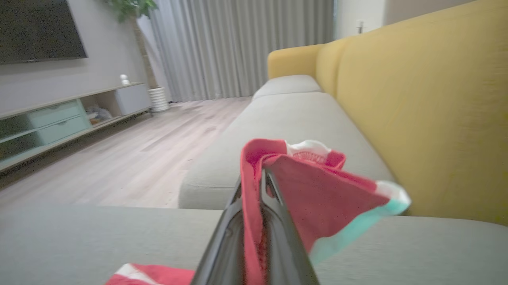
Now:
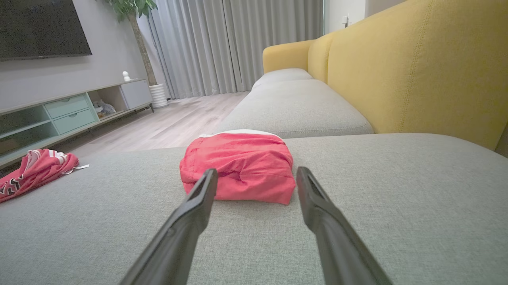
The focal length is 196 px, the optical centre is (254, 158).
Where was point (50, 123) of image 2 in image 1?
[36, 132]
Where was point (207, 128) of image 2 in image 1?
[202, 141]
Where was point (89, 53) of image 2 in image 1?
[85, 56]
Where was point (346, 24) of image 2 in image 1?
[360, 29]
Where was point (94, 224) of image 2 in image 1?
out of view
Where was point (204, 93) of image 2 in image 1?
[207, 97]
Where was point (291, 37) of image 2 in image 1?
[299, 39]
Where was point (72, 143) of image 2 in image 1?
[63, 150]
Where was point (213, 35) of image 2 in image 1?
[217, 37]
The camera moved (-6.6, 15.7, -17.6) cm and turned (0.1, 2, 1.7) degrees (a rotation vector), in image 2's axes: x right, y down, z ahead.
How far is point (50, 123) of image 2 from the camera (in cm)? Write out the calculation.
Match in image 1: (36, 132)
Lens distortion: too large to triangulate
Estimated depth ≈ 168.4 cm
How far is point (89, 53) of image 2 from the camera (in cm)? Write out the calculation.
Match in image 1: (85, 56)
Lens distortion: too large to triangulate
Estimated depth ≈ 226.4 cm
